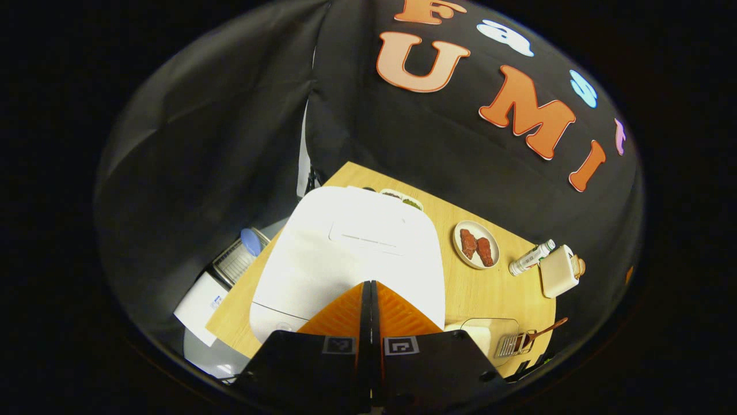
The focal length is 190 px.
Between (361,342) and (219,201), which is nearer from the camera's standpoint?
(361,342)

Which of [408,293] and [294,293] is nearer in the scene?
[294,293]

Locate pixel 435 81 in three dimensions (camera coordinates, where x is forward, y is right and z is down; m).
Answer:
(0.450, 0.231, -0.502)

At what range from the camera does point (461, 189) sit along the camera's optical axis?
2.155 feet

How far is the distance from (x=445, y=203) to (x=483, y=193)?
0.537 feet

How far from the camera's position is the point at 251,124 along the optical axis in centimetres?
51.8

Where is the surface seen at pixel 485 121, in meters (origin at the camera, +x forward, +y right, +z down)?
(0.453, 0.394, -0.339)

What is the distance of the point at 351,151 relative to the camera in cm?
83.9

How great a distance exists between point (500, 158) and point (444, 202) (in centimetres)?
29.7

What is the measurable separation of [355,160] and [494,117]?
0.649 meters

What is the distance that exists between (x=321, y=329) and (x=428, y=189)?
744mm

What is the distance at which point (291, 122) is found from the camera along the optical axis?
2.448ft

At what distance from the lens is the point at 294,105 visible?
67.6 centimetres

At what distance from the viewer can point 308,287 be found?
16.2 centimetres

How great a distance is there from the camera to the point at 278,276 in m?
0.161

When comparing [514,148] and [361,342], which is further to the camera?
[514,148]

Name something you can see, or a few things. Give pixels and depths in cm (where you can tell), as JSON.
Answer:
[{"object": "wooden spoon", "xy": [538, 333]}, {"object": "white toaster", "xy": [557, 271]}, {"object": "small bottle", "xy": [531, 257]}, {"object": "chopstick holder", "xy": [511, 344]}, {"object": "white rice cooker", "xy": [350, 248], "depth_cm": 21.4}, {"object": "plate", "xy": [475, 244], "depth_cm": 50.8}]

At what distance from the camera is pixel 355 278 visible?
18.4 cm
